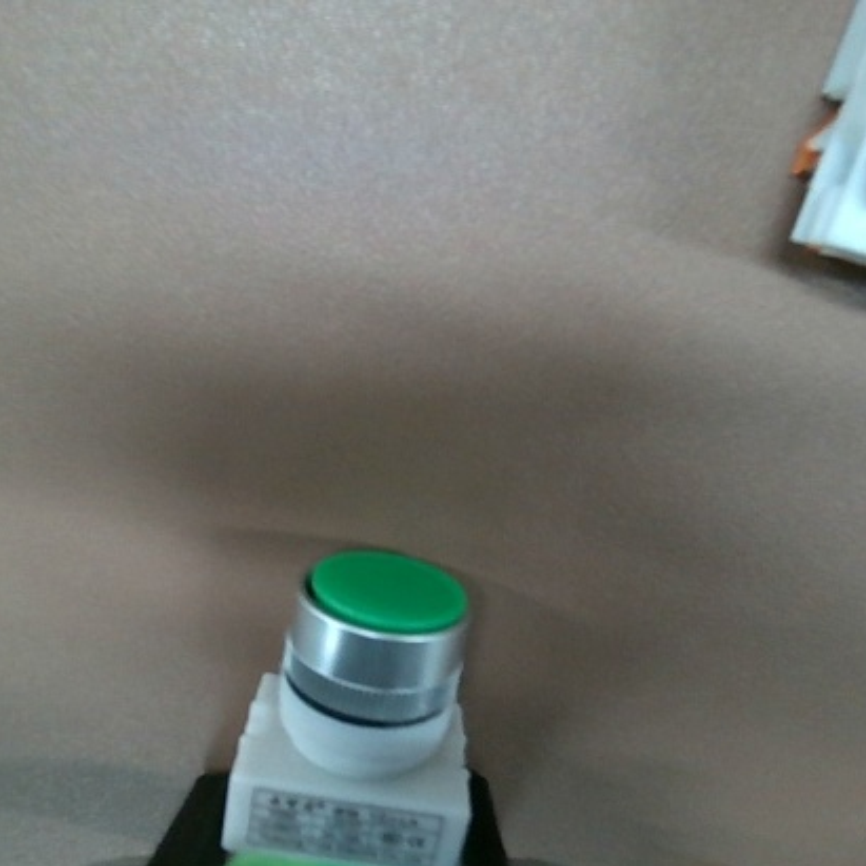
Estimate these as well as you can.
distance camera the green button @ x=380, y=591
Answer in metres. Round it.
about 0.13 m
